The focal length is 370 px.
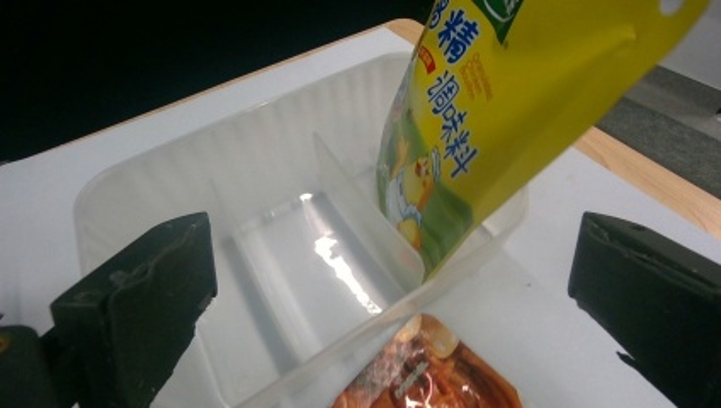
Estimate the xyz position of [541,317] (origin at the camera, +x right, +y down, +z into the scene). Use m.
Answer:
(0.114, 0.071, 0.231)

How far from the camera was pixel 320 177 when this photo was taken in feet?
0.980

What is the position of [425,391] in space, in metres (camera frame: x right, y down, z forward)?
(0.036, 0.103, 0.201)

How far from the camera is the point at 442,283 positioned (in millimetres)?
219

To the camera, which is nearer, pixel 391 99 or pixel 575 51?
pixel 575 51

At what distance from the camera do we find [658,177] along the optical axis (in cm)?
31.9

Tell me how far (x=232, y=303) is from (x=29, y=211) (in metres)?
0.221

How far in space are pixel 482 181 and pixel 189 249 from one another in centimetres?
11.2

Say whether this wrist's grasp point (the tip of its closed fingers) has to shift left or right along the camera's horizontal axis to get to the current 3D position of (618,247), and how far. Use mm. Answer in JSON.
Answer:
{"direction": "right", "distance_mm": 42}

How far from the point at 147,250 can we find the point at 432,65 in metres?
0.164

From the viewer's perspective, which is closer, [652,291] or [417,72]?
[652,291]

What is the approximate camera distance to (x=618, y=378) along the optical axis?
0.677ft

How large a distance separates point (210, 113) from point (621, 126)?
1387 mm

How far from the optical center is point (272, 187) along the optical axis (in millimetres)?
279

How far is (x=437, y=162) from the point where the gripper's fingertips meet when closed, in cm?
7.4

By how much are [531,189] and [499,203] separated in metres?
0.173

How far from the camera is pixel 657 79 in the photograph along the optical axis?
4.452 feet

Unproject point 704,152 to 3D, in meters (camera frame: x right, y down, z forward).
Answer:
(1.101, -0.164, 1.173)

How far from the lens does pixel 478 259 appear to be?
0.750 ft

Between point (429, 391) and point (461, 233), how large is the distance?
96mm

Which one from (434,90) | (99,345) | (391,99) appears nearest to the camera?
(99,345)

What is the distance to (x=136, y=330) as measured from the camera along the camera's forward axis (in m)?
0.061

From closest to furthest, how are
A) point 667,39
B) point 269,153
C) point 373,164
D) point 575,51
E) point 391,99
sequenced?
point 667,39 < point 575,51 < point 269,153 < point 391,99 < point 373,164

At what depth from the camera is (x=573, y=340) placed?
22.1 centimetres

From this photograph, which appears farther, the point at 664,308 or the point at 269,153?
the point at 269,153

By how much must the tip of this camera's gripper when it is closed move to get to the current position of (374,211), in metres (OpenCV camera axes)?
(0.000, -0.002, 0.107)

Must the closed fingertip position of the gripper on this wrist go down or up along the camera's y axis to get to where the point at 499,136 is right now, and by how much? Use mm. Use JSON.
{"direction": "up", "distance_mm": 32}
